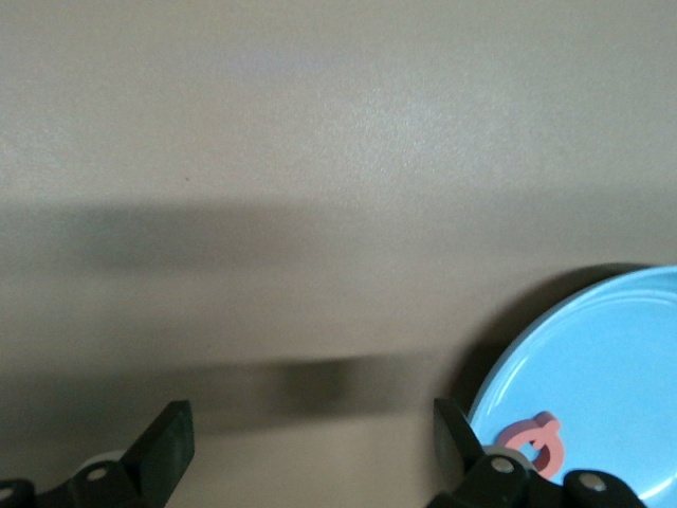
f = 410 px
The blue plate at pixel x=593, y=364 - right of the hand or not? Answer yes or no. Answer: yes
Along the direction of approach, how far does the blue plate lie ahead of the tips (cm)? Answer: 4.2 centimeters
